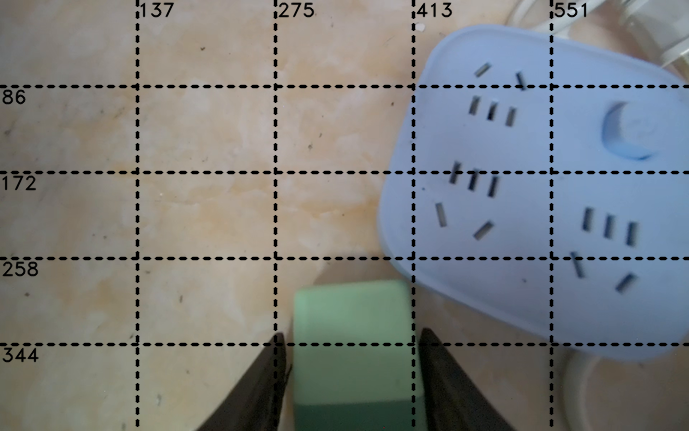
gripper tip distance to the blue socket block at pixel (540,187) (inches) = 3
